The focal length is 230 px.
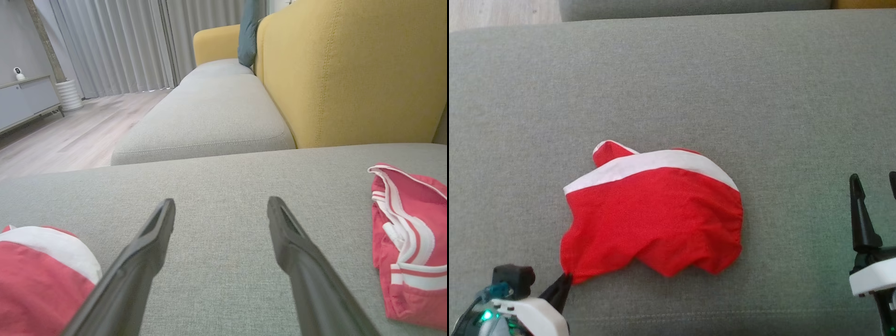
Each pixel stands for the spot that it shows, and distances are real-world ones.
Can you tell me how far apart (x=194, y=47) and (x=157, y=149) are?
8.084 ft

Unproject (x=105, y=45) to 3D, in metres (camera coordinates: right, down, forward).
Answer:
(-1.773, -1.840, 3.503)

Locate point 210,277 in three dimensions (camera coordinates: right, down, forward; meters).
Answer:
(-0.013, 0.109, 0.219)

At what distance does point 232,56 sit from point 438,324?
276.6cm

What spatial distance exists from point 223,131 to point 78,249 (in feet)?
1.689

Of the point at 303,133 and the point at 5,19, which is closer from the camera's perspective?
the point at 303,133

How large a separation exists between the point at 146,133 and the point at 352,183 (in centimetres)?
59.1

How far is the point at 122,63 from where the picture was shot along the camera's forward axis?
362.0 cm

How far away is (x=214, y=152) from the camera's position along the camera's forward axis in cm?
64.8

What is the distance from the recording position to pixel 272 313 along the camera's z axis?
186 millimetres

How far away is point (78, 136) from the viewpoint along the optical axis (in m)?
2.057

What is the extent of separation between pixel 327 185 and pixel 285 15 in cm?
78.9

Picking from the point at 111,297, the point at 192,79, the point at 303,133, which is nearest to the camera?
the point at 111,297

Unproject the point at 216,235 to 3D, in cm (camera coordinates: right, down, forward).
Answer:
(-0.8, 7.9, 26.4)

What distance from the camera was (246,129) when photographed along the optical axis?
669 millimetres

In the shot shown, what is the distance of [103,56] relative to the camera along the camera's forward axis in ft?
11.723

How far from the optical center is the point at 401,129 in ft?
1.789

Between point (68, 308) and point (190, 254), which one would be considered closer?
point (68, 308)

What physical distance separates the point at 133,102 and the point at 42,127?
109.2 centimetres

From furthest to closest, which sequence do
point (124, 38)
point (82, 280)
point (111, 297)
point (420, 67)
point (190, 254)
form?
point (124, 38) → point (420, 67) → point (190, 254) → point (82, 280) → point (111, 297)

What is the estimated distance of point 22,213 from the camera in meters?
0.363

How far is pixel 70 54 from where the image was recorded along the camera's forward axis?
11.696 ft

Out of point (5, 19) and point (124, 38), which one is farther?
point (124, 38)
